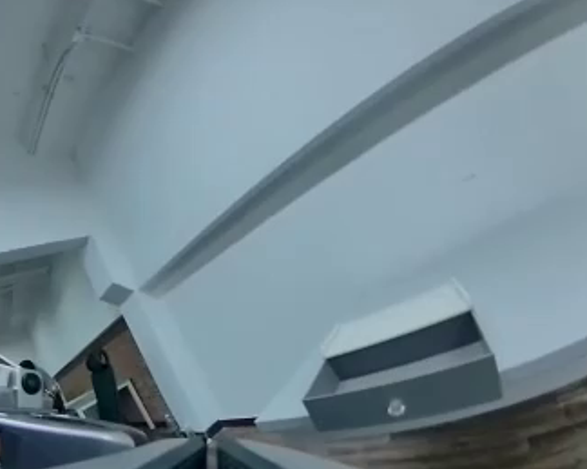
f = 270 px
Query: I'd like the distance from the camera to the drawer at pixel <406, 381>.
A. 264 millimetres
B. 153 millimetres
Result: A
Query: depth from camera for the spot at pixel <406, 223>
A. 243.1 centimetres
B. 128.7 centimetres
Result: B
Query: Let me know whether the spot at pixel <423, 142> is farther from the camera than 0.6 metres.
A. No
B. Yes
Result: B
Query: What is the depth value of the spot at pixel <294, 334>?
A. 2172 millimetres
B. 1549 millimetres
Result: B
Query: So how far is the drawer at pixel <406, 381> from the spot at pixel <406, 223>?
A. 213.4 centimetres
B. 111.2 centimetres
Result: B
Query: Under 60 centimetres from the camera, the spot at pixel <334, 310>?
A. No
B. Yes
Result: A
